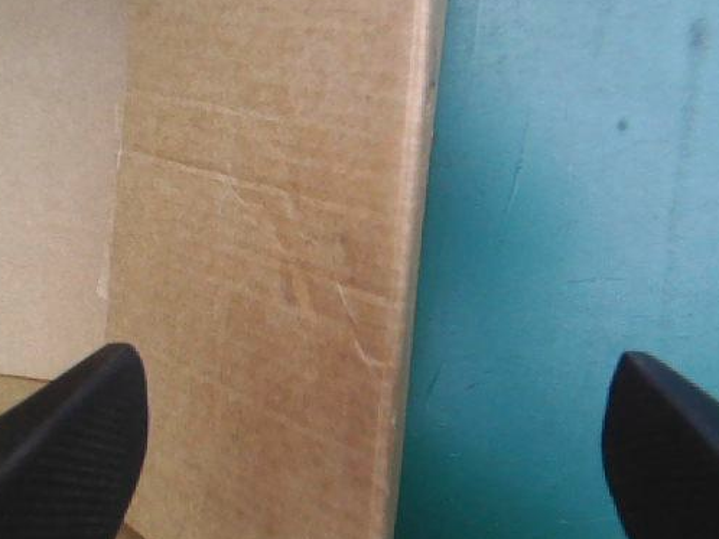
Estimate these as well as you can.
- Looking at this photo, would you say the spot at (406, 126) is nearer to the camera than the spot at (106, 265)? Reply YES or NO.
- YES.
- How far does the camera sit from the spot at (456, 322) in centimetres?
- Roughly 26.0 cm.
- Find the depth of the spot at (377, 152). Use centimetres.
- Roughly 14.7 cm.
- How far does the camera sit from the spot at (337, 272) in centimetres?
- Roughly 15.8 cm.
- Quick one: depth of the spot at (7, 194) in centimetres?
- Roughly 27.1 cm.
